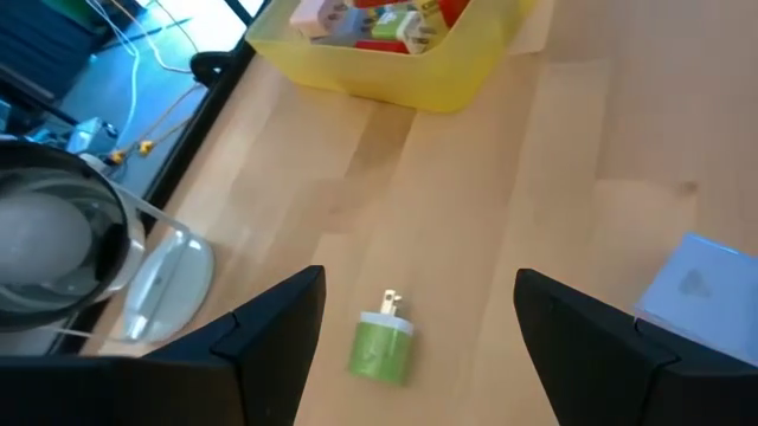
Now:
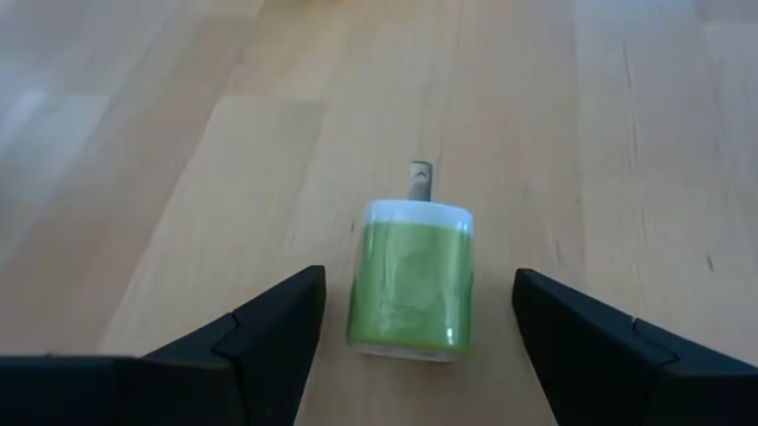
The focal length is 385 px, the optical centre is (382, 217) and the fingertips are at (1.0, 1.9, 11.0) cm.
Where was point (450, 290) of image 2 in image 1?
[388, 356]
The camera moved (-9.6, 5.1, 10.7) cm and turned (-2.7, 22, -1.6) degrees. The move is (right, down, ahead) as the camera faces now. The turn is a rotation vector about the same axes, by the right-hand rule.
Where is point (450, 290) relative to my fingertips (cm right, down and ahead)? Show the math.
In image 1: (388, 356)
Lens distortion: small
Without the rotation = (388, 356) rotated by (2.7, -22, 1.6) degrees = (231, 343)
Shift in x = 231 - 450 = -219 px
Pixels from centre = 231 - 382 = -151 px
Depth = (focal length * move right - pixels from centre * move ahead) / shift = (385 * (-9.6) - (-151) * 10.7) / (-219) = (-3696 - (-1615.7)) / (-219) = -2080.3 / (-219) = 9.5 cm
Right of the camera = (x - centre x) * depth / focal length = (450 - 382) * 9.5 / 385 = 1.7 cm
Down from the camera = (y - centre y) * depth / focal length = (290 - 217) * 9.5 / 385 = 1.8 cm
Offset = (right, down, depth) - fingertips = (1.7, 1.8, 9.5) - (1.0, 1.9, 11.0) = (0.7, -0.1, -1.5) cm
Between the fingers? yes
